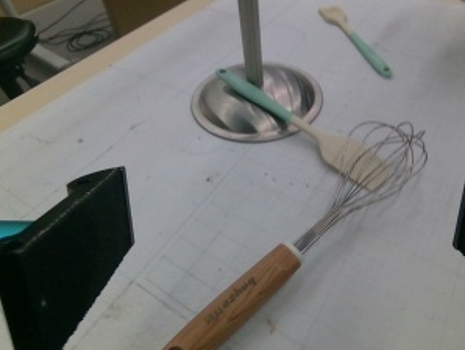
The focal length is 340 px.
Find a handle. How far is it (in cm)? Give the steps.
Location: (241, 299)
Edges: (224, 292), (247, 318)
Span in the image = √((247 - 224)² + (318 - 292)²) = 35 px
True span ≈ 2.1 cm
Depth = focal length × true span / span in the image = 340 × 2.1 / 35 = 20.4 cm
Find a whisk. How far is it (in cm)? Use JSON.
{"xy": [394, 142], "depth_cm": 32.9}
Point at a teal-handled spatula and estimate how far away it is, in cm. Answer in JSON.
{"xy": [333, 14], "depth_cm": 51.5}
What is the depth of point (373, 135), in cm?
33.8
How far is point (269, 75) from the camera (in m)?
0.409
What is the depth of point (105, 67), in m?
0.455
